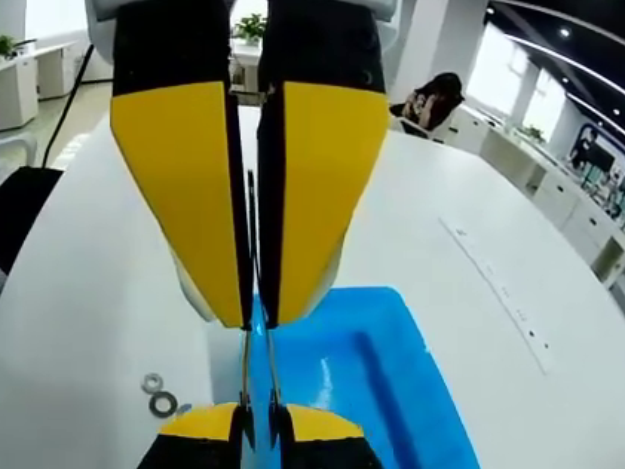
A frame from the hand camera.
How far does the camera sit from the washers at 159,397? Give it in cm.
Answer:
17.0 centimetres
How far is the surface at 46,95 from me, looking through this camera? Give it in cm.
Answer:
253.0 centimetres
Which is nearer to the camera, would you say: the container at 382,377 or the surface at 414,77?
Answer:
The container at 382,377
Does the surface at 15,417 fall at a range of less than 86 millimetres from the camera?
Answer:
No
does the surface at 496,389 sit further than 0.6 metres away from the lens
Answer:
No
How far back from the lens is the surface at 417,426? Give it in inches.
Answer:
7.3 inches
